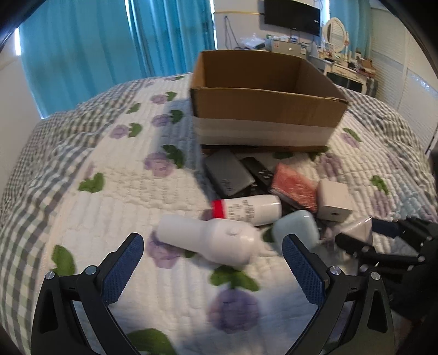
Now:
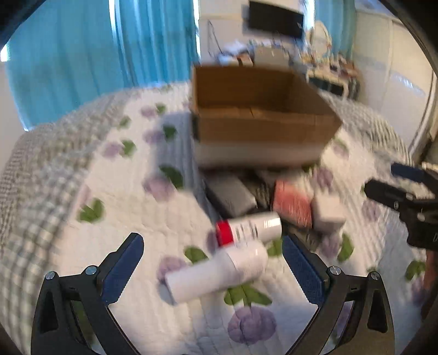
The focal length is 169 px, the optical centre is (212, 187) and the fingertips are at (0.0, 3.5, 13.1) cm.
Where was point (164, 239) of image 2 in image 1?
[159, 213]
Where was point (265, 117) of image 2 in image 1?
[266, 91]
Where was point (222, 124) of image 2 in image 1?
[219, 99]
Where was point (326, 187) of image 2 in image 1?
[334, 176]
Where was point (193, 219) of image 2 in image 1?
[190, 196]
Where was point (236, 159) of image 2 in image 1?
[237, 139]
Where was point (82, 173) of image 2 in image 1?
[89, 150]
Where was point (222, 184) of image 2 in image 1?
[220, 163]
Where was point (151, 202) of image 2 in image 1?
[150, 179]
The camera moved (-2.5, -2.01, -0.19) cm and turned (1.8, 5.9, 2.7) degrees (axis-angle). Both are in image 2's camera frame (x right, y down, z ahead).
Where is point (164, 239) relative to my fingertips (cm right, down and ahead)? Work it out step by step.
Match in image 1: (159, 213)
Lens distortion: small
Without the rotation = (159, 213) rotated by (-1.8, -5.9, -2.7) degrees = (140, 223)
Parallax in x = 140 − 164 = -24 px
Pixels from centre = 140 − 212 = -72 px
Depth = (focal length × move right − pixels from centre × move ahead) / parallax = (169 × (-2.5) − (-72) × (-0.19)) / (-24) = (-422.5 − 13.68) / (-24) = -436.18 / (-24) = 18.2 cm
Right of the camera ≈ -5.5 cm
Down from the camera ≈ 6.0 cm
From the fingertips = (right, down, depth) − fingertips = (-5.5, 6.0, 18.2) − (0.0, 3.5, 13.1) = (-5.5, 2.5, 5.1) cm
Between the fingers? no
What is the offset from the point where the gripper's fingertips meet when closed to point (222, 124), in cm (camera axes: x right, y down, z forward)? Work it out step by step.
Match in image 1: (219, 99)
Lens distortion: large, but it mostly cancels out here
Without the rotation = (219, 99) rotated by (-1.8, -5.9, -2.7) degrees = (198, 106)
Parallax in x = 198 − 222 = -24 px
Pixels from centre = 198 − 212 = -14 px
Depth = (focal length × move right − pixels from centre × move ahead) / parallax = (169 × (-2.5) − (-14) × (-0.19)) / (-24) = (-422.5 − 2.66) / (-24) = -425.16 / (-24) = 17.7 cm
Right of the camera ≈ 1.1 cm
Down from the camera ≈ -6.9 cm
From the fingertips = (right, down, depth) − fingertips = (1.1, -6.9, 17.7) − (0.0, 3.5, 13.1) = (1.1, -10.4, 4.6) cm
Between the fingers? no
